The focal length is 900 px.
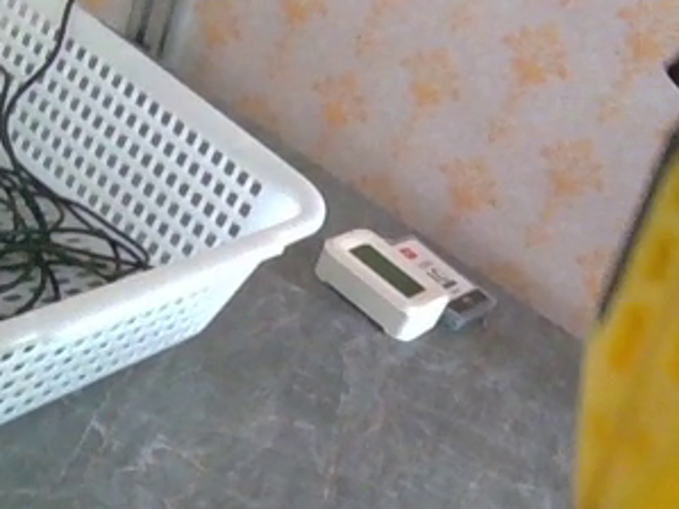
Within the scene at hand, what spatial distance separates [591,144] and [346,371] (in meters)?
0.296

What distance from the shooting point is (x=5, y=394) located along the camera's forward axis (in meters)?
0.393

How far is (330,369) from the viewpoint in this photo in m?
0.554

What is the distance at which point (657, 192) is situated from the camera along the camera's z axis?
13.4cm

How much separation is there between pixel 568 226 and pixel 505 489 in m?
0.286

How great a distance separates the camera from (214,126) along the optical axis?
528mm

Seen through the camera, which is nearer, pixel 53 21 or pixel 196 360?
pixel 196 360

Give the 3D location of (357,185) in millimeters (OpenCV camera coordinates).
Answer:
(18, -62, 834)

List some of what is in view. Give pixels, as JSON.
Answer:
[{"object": "white basket", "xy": [137, 328]}]

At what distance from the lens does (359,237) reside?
0.645 meters

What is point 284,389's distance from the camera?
0.523m

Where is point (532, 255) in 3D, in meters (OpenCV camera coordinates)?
(0.166, 0.001, 0.760)

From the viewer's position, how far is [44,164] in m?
0.584

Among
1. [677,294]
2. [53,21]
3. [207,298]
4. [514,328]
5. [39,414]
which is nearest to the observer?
[677,294]

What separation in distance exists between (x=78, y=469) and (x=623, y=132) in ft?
1.564

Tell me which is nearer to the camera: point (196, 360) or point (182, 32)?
point (196, 360)

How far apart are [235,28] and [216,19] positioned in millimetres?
21

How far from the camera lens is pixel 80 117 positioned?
1.871 feet
